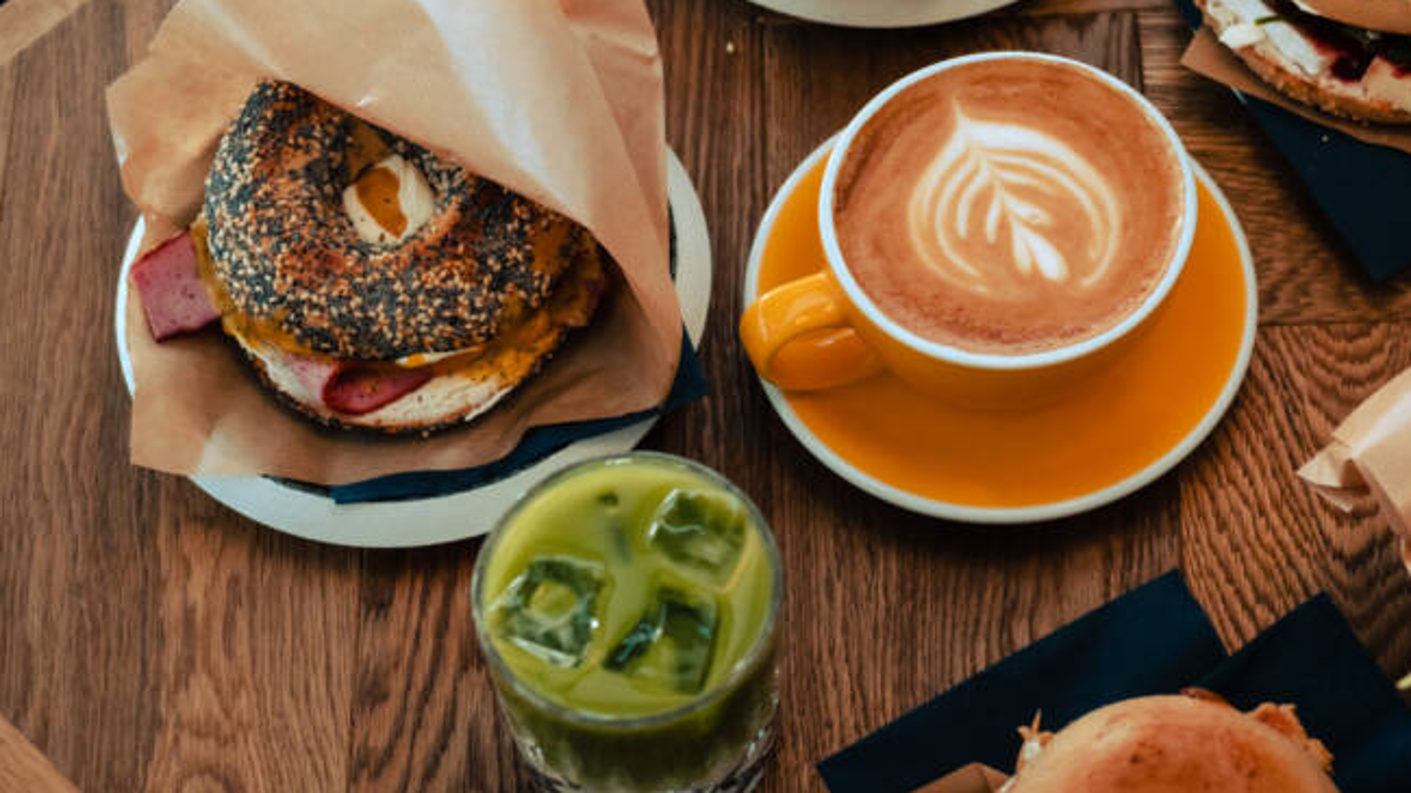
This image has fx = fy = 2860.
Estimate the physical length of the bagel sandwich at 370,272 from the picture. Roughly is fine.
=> 5 inches
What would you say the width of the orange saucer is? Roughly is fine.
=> 6 inches
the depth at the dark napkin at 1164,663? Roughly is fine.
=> 33 inches
